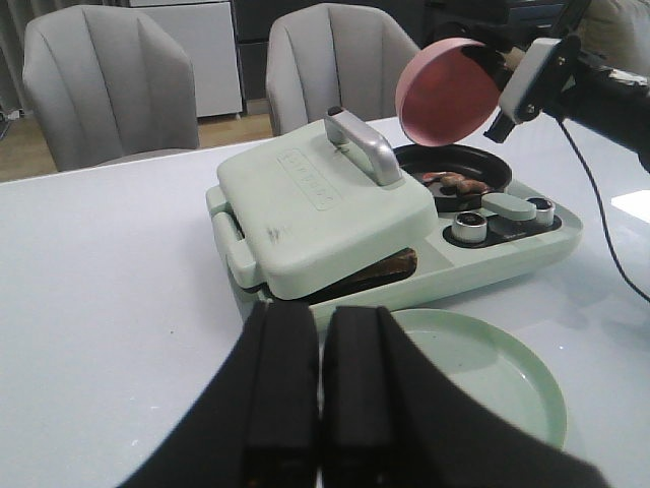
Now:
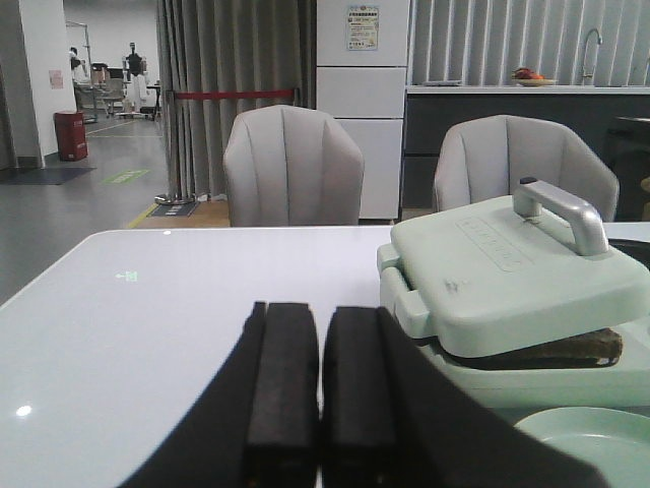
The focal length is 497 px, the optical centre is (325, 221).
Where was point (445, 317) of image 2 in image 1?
[269, 268]
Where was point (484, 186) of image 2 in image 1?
[316, 82]
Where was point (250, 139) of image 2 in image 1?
[51, 52]
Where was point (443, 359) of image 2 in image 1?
[274, 301]
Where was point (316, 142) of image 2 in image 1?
[133, 48]
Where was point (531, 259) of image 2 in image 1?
[341, 194]
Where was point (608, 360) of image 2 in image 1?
[408, 271]
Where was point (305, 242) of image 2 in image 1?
[135, 181]
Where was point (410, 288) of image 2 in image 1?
[240, 235]
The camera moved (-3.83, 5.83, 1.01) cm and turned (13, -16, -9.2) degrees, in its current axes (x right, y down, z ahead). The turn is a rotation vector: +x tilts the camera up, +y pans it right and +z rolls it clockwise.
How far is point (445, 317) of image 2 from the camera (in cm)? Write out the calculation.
Same point in image 1: (269, 268)
Lens distortion: small
With the camera's turn undone = (269, 268) rotated by (-13, 16, 9.2) degrees = (393, 388)
Disparity in y = 388 − 317 = 71 px
Pixels from centre = 388 − 221 = 167 px
Depth = (focal length × move down − pixels from centre × move ahead) / disparity = (497 × 5.83 − 167 × 1.01) / 71 = (2897.51 − 168.67) / 71 = 2728.84 / 71 = 38.4 cm
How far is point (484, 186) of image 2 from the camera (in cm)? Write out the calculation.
Same point in image 1: (316, 82)
Lens distortion: small
With the camera's turn undone = (316, 82) rotated by (-13, 16, 9.2) degrees = (469, 207)
Disparity in y = 207 − 186 = 21 px
Pixels from centre = 207 − 221 = -14 px
Depth = (focal length × move down − pixels from centre × move ahead) / disparity = (497 × 5.83 − (-14) × 1.01) / 21 = (2897.51 − (-14.14)) / 21 = 2911.65 / 21 = 138.7 cm
